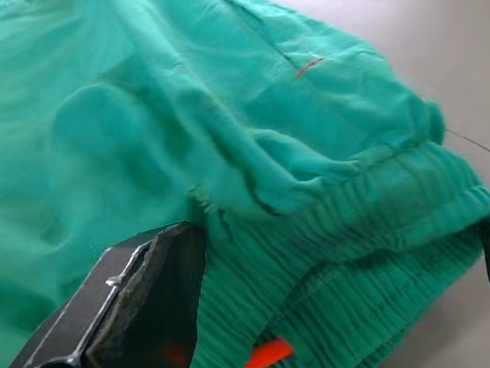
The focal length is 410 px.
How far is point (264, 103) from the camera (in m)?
0.127
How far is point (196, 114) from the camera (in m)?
0.112
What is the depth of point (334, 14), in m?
0.242
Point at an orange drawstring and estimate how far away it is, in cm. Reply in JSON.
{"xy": [265, 355], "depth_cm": 10.4}
